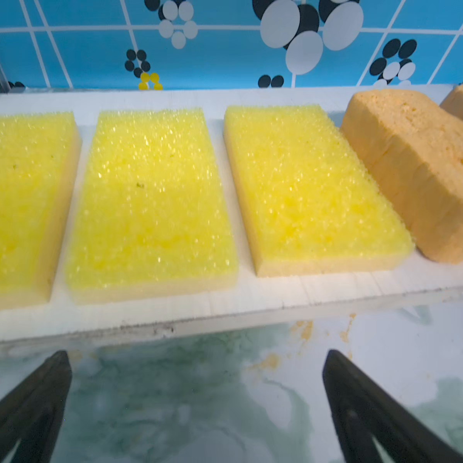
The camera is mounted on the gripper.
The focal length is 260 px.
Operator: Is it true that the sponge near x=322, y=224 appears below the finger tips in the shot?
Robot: No.
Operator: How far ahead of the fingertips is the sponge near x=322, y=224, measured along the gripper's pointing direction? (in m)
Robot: About 0.041 m.
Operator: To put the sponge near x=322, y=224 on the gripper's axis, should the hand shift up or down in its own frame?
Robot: Go up.
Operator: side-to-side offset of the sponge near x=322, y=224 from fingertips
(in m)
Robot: Probably 0.058 m right.
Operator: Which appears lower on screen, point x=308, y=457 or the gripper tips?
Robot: In the picture, point x=308, y=457 appears lower than the gripper tips.
